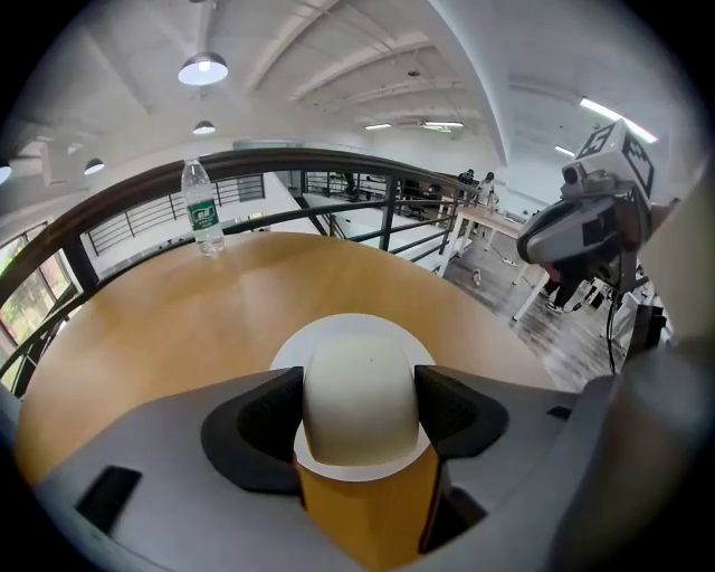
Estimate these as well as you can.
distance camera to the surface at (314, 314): 19.8 cm.
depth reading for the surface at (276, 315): 19.1 cm.
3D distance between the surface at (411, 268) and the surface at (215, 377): 32.9 cm.
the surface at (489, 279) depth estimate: 181.3 cm.
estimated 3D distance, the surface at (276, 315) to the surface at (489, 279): 240.2 cm.
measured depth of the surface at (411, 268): 31.2 cm.
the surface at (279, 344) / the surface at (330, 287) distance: 11.0 cm.
